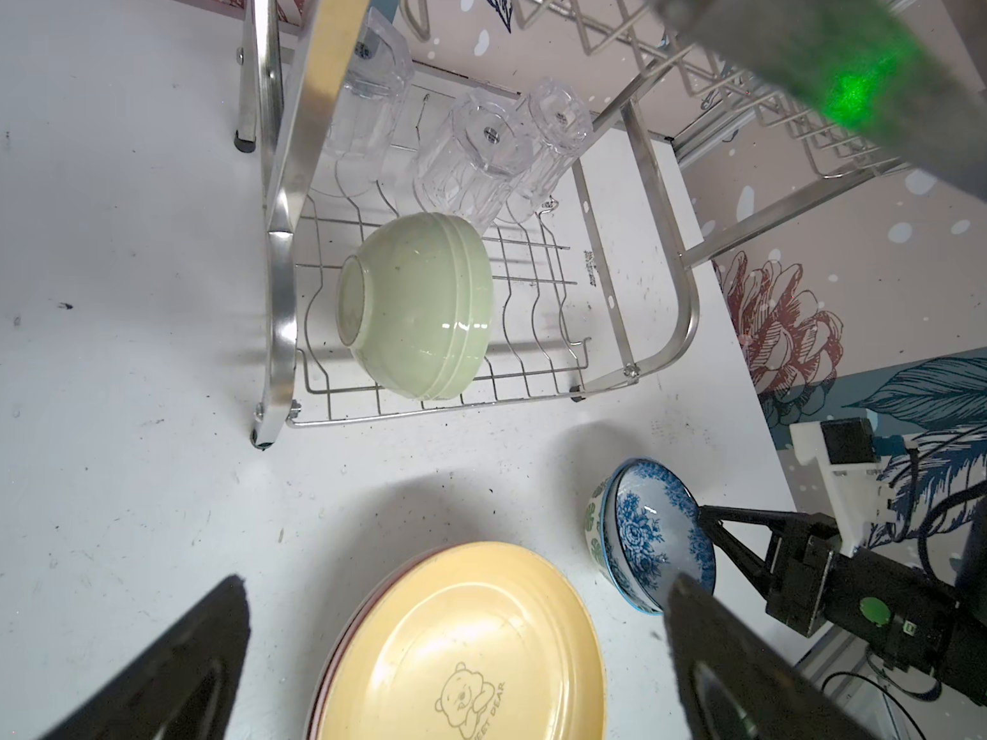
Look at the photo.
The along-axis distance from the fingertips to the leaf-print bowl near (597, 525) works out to 8.1 in.
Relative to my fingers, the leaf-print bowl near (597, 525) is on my right.
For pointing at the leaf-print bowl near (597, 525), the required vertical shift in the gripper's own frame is down.
